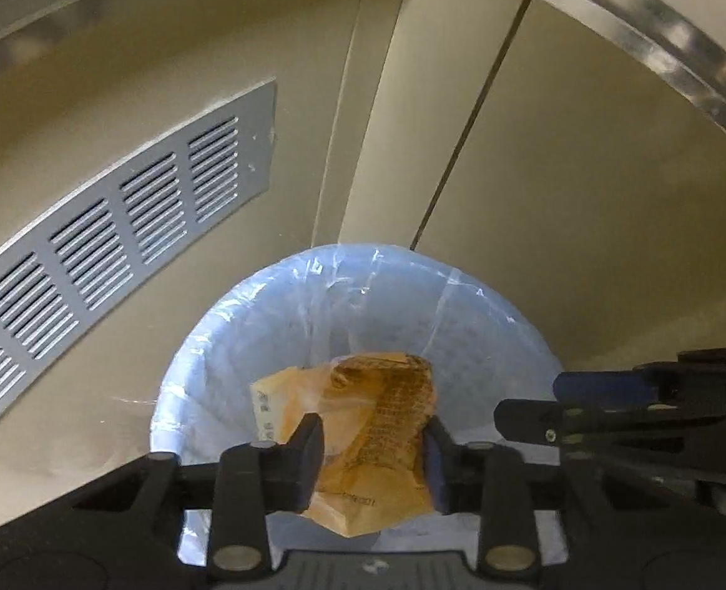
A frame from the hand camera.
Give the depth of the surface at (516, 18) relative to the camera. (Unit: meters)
0.212m.
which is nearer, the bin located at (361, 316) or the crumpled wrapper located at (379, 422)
The crumpled wrapper.
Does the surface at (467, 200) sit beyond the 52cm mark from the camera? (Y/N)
N.
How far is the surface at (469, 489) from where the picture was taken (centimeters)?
9.6cm.
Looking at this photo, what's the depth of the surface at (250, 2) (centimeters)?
16.0cm.
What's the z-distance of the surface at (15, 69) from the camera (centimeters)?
9.6cm.
